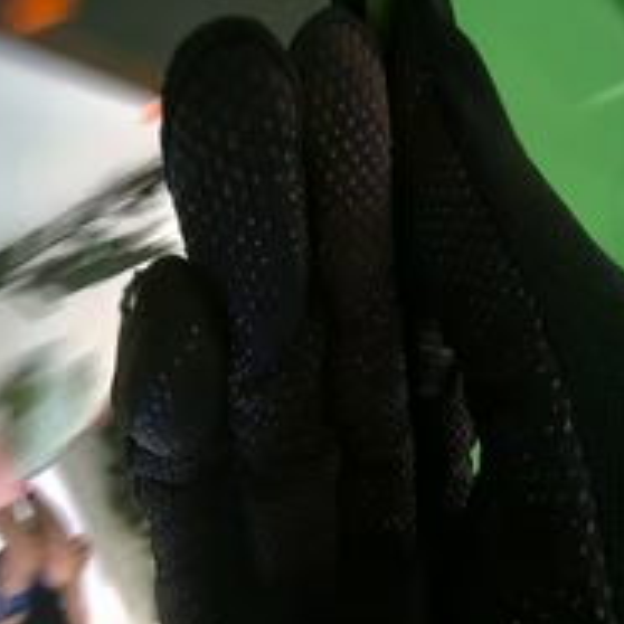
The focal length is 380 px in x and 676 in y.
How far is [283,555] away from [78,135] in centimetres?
15.8

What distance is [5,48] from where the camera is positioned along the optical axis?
0.13 m

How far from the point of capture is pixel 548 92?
3.406ft

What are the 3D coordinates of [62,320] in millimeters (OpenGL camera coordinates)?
(-165, -3, -261)

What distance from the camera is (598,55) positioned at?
1.01 meters

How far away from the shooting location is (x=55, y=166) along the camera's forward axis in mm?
177

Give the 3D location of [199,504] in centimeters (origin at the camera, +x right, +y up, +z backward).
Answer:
(-2.2, -2.2, -7.7)

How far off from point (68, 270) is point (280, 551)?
213 mm

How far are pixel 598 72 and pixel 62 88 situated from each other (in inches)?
51.25

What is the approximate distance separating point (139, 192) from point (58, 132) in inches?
3.05

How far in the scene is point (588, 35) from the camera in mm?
1014

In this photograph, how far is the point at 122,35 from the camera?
16.2cm

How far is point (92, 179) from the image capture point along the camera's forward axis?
0.20 m

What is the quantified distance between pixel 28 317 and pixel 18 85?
0.386ft

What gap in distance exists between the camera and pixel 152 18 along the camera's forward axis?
0.17 metres

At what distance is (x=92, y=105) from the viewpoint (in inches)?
6.75

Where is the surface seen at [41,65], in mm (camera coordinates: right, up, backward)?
(-97, 50, -143)

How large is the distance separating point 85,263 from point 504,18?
113.0cm
